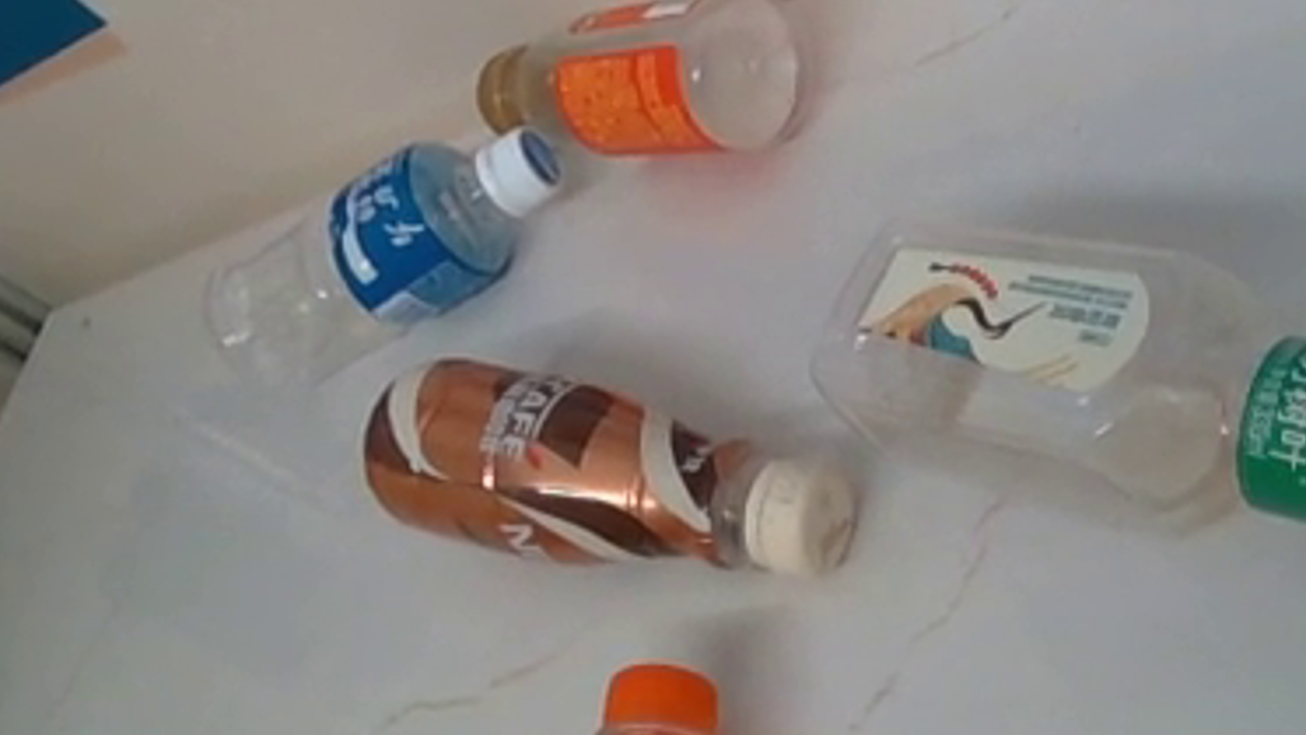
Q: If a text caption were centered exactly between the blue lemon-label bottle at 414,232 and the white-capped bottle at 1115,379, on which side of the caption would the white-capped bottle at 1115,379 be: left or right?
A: right
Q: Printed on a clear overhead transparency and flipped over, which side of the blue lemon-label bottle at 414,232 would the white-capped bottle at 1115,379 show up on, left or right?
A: left
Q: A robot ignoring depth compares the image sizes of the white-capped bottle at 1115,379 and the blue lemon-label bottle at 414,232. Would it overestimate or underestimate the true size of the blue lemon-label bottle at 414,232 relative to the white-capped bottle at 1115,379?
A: underestimate
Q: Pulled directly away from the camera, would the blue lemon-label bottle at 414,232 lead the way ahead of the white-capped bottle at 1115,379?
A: yes
